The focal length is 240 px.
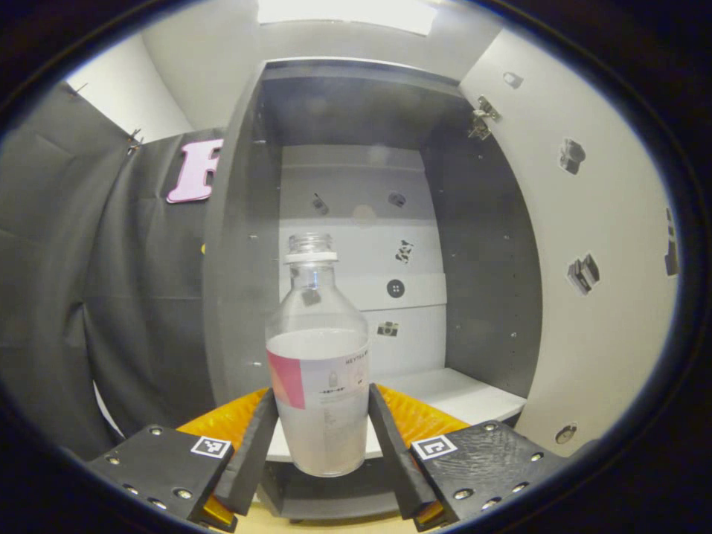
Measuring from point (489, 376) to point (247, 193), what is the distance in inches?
19.00

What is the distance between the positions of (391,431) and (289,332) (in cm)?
7.5

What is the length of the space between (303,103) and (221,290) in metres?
0.428

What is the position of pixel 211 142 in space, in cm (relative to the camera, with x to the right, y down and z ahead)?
(-58.7, -61.4, 74.0)

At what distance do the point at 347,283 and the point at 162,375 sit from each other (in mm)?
704

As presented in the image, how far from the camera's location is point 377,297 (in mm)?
478

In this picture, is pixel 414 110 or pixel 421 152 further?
pixel 421 152

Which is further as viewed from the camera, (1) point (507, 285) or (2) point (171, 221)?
(2) point (171, 221)

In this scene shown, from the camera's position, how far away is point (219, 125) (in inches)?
73.25

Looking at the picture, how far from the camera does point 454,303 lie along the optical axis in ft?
1.550

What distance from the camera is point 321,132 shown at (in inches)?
18.61

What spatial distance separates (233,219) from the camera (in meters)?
0.196

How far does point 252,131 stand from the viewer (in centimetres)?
23.8

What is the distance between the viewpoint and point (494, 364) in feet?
1.048

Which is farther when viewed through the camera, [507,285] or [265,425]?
[507,285]

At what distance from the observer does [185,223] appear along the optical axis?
640 millimetres

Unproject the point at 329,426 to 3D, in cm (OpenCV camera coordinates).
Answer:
(-1.1, 10.0, 10.3)

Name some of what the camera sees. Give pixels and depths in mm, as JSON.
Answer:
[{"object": "bottle", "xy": [318, 371], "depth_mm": 102}]
